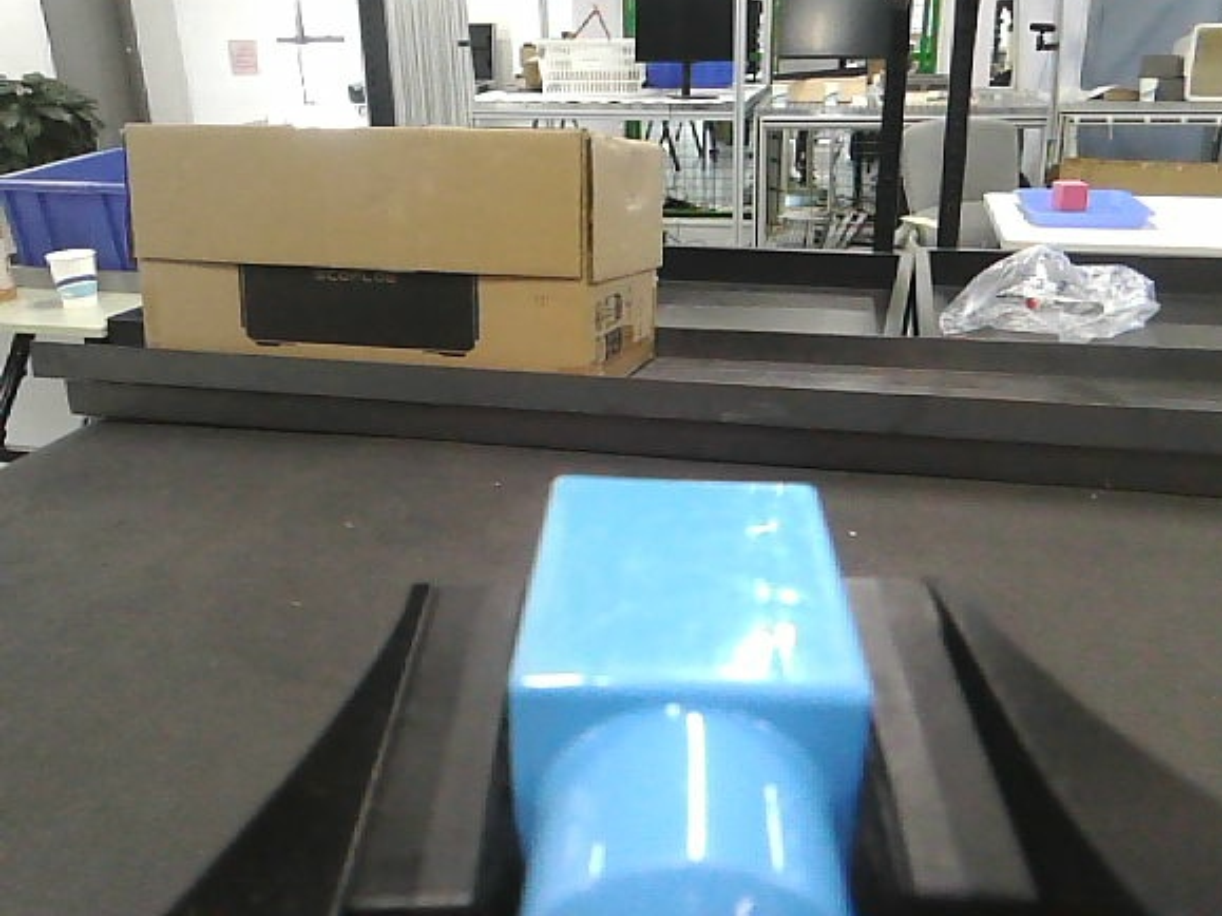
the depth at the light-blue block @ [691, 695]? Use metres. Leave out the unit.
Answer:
0.083
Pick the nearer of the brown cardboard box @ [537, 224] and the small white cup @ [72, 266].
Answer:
brown cardboard box
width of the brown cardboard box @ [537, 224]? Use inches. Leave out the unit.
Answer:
8.4
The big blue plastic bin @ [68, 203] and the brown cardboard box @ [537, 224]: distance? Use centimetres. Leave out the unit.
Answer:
111.8
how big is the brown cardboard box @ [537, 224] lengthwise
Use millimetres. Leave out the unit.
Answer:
506
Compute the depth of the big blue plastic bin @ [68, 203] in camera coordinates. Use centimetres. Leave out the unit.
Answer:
166.3
